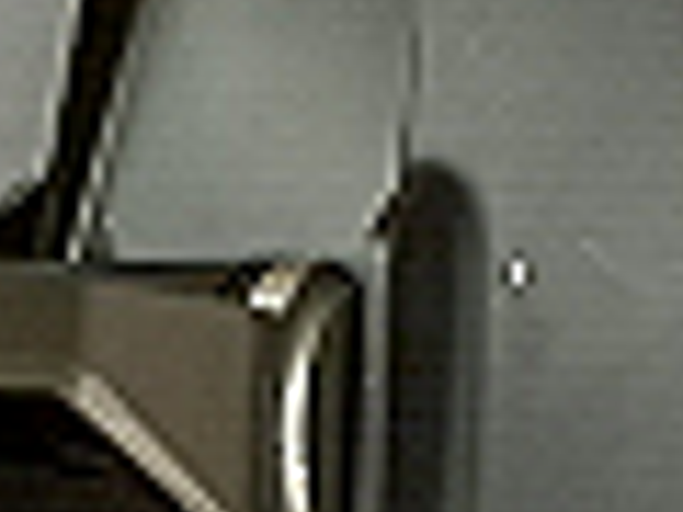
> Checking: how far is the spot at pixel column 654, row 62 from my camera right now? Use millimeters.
423 mm
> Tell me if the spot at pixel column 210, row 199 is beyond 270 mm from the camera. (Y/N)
Y
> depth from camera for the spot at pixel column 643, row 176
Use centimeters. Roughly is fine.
41 cm
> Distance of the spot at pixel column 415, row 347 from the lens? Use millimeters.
422 mm
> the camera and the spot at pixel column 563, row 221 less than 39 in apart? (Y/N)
Y
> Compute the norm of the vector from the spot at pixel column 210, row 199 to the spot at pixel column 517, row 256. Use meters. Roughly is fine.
0.17 m
